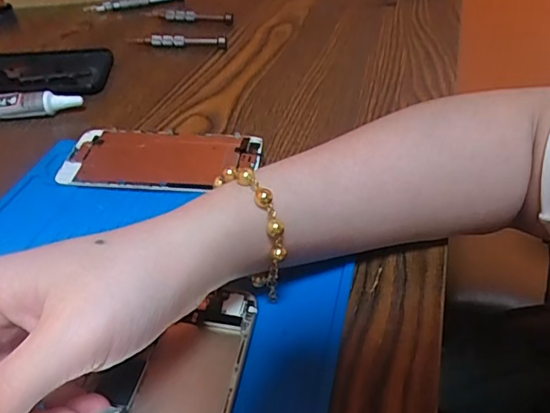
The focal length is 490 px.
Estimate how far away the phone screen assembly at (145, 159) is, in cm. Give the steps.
Edge pixels: (68, 155), (260, 163)
Physical size across the view ≈ 13.6 cm
Size in the image = √((260 − 68)² + (163 − 155)²) = 192 px
Depth = focal length × physical size ÷ size in the image = 490 × 13.6 ÷ 192 = 34.7 cm
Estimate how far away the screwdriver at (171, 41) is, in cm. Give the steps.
Edge pixels: (127, 40), (226, 41)
Physical size across the view ≈ 9.9 cm
Size in the image = √((226 − 127)² + (41 − 40)²) = 99 px
Depth = focal length × physical size ÷ size in the image = 490 × 9.9 ÷ 99 = 49.0 cm
